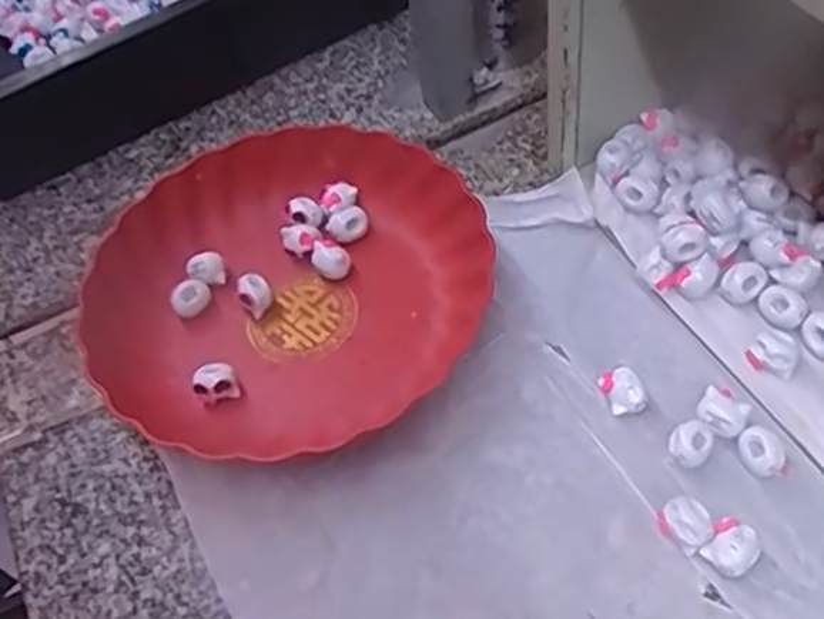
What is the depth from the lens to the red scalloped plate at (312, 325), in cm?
52.5
